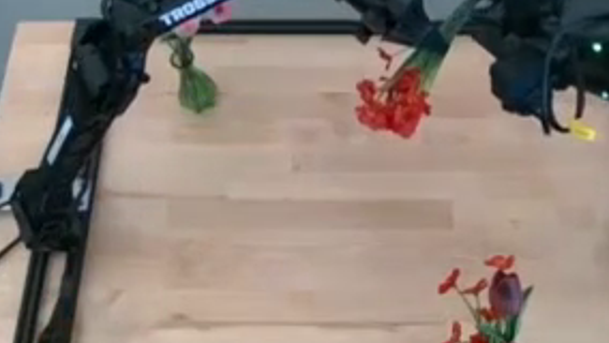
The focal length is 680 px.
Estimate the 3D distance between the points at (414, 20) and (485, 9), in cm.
8.3
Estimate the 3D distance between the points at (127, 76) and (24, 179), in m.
0.289
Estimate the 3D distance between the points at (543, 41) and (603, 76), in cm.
7.7
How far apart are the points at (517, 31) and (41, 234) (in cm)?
67.7
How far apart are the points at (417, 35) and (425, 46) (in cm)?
1.9
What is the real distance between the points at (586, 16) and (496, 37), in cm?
18.5
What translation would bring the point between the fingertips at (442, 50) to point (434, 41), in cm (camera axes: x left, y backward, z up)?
1.2, 1.2, 0.9
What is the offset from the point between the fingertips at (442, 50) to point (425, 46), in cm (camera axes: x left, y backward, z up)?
2.2, 1.2, 0.4
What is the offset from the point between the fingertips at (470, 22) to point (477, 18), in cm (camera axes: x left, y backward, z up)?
-0.3, 2.7, 0.1
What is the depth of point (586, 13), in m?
0.645
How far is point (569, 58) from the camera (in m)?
0.718
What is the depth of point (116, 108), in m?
0.775
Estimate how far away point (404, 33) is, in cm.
79.7
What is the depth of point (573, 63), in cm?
71.5
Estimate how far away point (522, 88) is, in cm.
73.0
